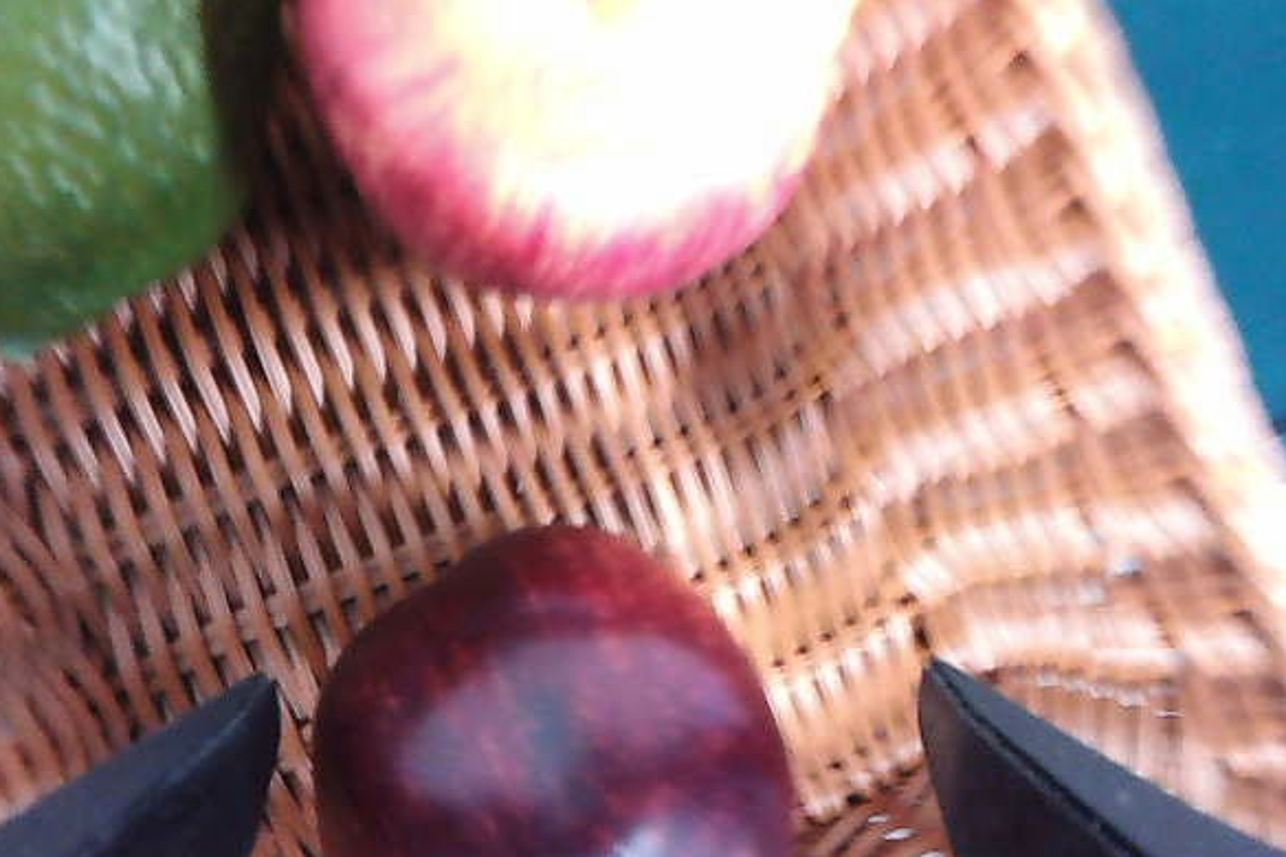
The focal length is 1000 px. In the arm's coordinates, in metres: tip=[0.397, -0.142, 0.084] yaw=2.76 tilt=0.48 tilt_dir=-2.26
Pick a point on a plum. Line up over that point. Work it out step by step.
Plum: at (557, 761)
Going straight down, the gripper lands at: (611, 695)
Error right in the image ≈ -0.008 m
Error up in the image ≈ -0.004 m
Image right, in the arm's axes = (cos(yaw), sin(yaw)) = (cos(2.76), sin(2.76)) = (-0.928, 0.372)
Image up, in the arm's axes = (-sin(yaw), cos(yaw)) = (-0.372, -0.928)
Move = error right * image right + error up * image up = -0.008 * (-0.928, 0.372) + (-0.004) * (-0.372, -0.928) = (0.009, 0.001) m
New position = tip + move = (0.397, -0.142) + (0.009, 0.001) = (0.406, -0.141) m
Length of the move = sqrt(0.009^2 + 0.001^2) = 0.009 m
Lined up to begin with (within 0.02 m)? 0.009 < 0.02, so yes
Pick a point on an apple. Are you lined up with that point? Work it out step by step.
Apple: at (579, 95)
Going straight down, the gripper lands at: (611, 695)
Error right in the image ≈ -0.006 m
Error up in the image ≈ 0.068 m
Image right, in the arm's axes = (cos(yaw), sin(yaw)) = (cos(2.76), sin(2.76)) = (-0.928, 0.372)
Image up, in the arm's axes = (-sin(yaw), cos(yaw)) = (-0.372, -0.928)
Move = error right * image right + error up * image up = -0.006 * (-0.928, 0.372) + 0.068 * (-0.372, -0.928) = (-0.020, -0.065) m
New position = tip + move = (0.397, -0.142) + (-0.020, -0.065) = (0.377, -0.207) m
Length of the move = sqrt((-0.020)^2 + (-0.065)^2) = 0.068 m
Lined up (within 0.02 m)? 0.068 >= 0.02, so no
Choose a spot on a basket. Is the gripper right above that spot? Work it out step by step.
Basket: at (983, 480)
Going straight down, the gripper lands at: (611, 695)
Error right in the image ≈ 0.066 m
Error up in the image ≈ 0.030 m
Image right, in the arm's axes = (cos(yaw), sin(yaw)) = (cos(2.76), sin(2.76)) = (-0.928, 0.372)
Image up, in the arm's axes = (-sin(yaw), cos(yaw)) = (-0.372, -0.928)
Move = error right * image right + error up * image up = 0.066 * (-0.928, 0.372) + 0.030 * (-0.372, -0.928) = (-0.072, -0.003) m
New position = tip + move = (0.397, -0.142) + (-0.072, -0.003) = (0.325, -0.145) m
Length of the move = sqrt((-0.072)^2 + (-0.003)^2) = 0.072 m
Lined up (within 0.02 m)? 0.072 >= 0.02, so no
